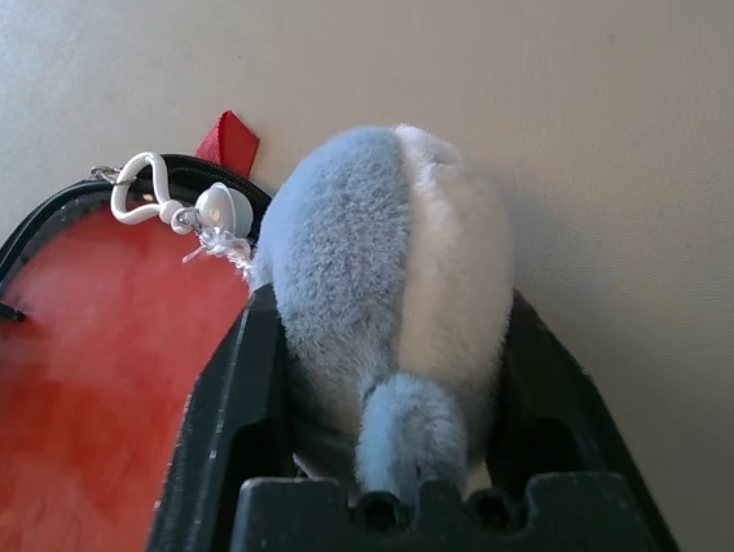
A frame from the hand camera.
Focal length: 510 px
1. Can you tell how far pixel (281,226) is from the camera?
[A] 61 mm [B] 109 mm [C] 351 mm [D] 196 mm
[B] 109 mm
2. Which lies at the greater depth: pixel (224,380) or pixel (79,436)?
[A] pixel (224,380) [B] pixel (79,436)
[B] pixel (79,436)
3. Judging from the image, how far is the grey-and-white plush charm seen at (381,250) from pixel (224,380)?
[A] 35 mm [B] 59 mm
[A] 35 mm
4. how far apart pixel (79,436) and pixel (347,266)
[A] 23 mm [B] 42 mm [C] 78 mm [D] 144 mm
[D] 144 mm
